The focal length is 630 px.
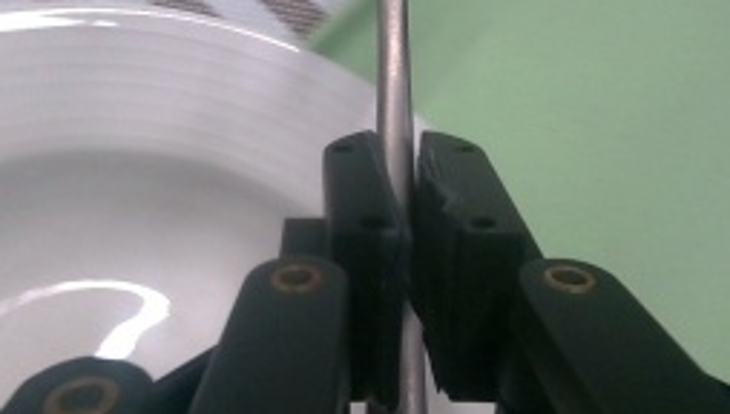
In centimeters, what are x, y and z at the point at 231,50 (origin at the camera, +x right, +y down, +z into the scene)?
(-3.0, -3.4, 14.0)

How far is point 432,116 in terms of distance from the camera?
0.591ft

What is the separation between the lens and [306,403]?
0.058m

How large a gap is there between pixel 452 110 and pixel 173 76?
0.262 ft

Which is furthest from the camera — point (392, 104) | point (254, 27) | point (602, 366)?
point (254, 27)

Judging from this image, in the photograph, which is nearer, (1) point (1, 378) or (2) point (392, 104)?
(2) point (392, 104)

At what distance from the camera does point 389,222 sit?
8.5 cm

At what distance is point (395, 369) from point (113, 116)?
0.087m

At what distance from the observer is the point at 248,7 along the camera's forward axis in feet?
0.589

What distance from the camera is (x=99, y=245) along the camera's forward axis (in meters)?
0.147

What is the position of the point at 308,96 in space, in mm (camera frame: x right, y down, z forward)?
(-13, -25, 142)

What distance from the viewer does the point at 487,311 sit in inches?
3.31

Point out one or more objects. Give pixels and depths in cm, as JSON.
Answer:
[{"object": "brushed-metal fork", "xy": [398, 76], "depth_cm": 11.8}, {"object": "glossy white ceramic-looking plate", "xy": [7, 191], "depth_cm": 13.5}]

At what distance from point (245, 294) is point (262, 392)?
1.8 cm

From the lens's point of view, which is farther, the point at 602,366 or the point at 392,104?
the point at 392,104

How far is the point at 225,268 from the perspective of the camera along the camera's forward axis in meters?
0.150

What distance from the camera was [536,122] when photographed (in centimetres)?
18.6

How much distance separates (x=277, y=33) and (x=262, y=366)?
13.4 centimetres
